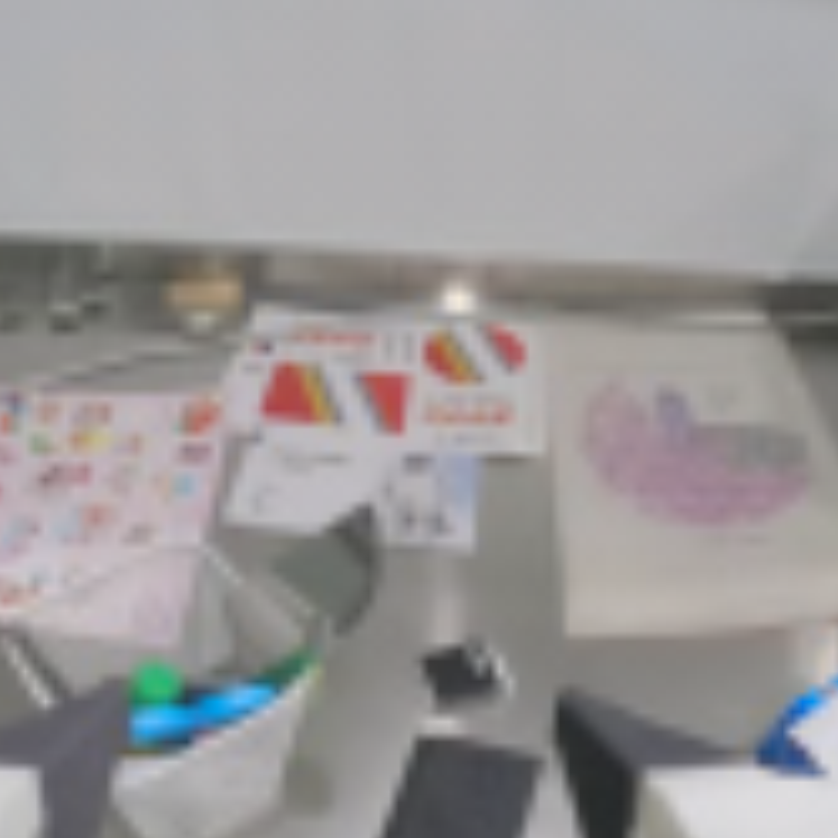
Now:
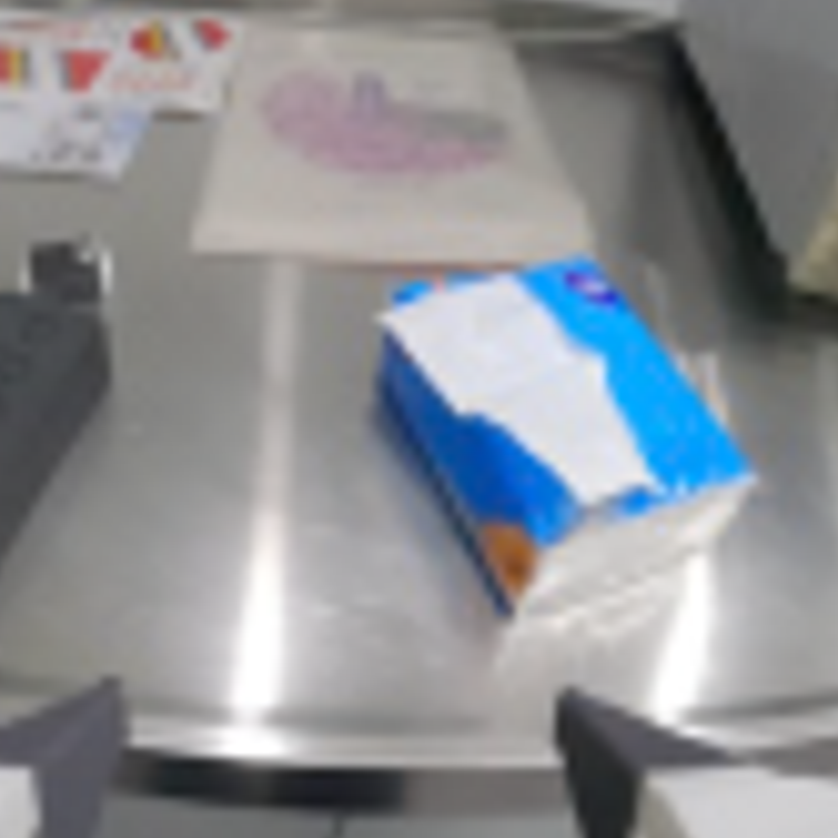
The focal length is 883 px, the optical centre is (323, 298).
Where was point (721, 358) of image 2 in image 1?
out of view
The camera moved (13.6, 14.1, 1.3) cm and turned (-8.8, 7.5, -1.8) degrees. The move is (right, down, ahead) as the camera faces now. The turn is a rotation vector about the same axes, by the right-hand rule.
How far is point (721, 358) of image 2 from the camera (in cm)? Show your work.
Match in image 1: out of view, so can't triangulate
Depth ≈ 43.2 cm
